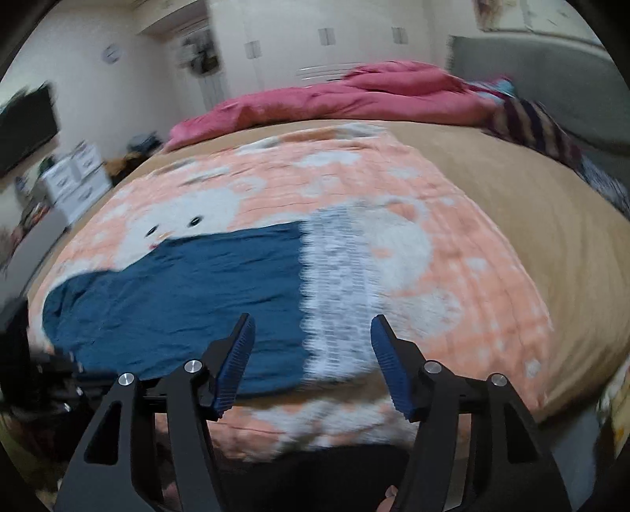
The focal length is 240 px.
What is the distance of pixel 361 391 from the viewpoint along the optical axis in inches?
6.16

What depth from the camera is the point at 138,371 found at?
183 millimetres

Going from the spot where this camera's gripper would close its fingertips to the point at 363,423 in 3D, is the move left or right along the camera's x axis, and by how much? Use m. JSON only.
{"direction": "right", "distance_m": 0.035}

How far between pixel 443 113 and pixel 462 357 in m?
0.894

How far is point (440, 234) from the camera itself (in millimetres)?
267

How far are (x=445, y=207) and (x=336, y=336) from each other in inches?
9.89

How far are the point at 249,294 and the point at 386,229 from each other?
179mm

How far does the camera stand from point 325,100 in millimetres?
864

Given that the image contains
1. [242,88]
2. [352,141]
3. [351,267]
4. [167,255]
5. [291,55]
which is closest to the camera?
[351,267]

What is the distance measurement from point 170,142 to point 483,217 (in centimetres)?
141.5

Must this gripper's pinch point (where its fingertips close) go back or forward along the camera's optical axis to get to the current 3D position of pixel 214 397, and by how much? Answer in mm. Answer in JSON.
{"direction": "back", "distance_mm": 68}

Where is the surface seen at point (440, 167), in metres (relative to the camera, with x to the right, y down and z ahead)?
(0.256, -0.184, 0.412)

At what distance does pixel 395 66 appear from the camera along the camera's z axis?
922 mm

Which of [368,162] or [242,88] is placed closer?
[368,162]

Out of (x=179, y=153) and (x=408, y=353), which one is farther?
(x=179, y=153)

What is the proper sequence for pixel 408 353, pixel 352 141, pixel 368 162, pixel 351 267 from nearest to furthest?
pixel 408 353
pixel 351 267
pixel 368 162
pixel 352 141

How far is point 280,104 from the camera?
89.2 centimetres

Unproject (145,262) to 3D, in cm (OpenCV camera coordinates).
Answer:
(-25.5, 0.4, 30.5)

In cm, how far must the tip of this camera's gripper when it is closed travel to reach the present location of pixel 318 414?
7.9

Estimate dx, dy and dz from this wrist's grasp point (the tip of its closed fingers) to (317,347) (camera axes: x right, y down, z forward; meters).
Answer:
(0.002, 0.031, 0.048)

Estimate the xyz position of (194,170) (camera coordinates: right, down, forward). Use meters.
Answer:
(-0.356, -0.267, 0.628)

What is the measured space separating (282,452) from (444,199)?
372mm

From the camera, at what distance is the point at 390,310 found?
19.8cm

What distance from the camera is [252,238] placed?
296 mm

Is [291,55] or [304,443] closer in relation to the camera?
[304,443]

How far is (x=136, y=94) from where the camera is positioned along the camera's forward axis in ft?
5.650

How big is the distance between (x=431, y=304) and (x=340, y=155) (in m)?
0.408
